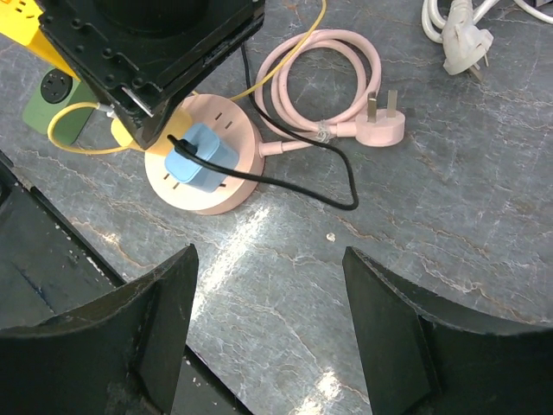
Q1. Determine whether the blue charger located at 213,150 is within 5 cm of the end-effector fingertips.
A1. no

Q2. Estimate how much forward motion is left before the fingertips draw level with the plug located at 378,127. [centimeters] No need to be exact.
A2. 12 cm

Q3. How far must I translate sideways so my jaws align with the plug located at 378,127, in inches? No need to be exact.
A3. 3 in right

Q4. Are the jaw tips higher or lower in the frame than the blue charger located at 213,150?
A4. lower

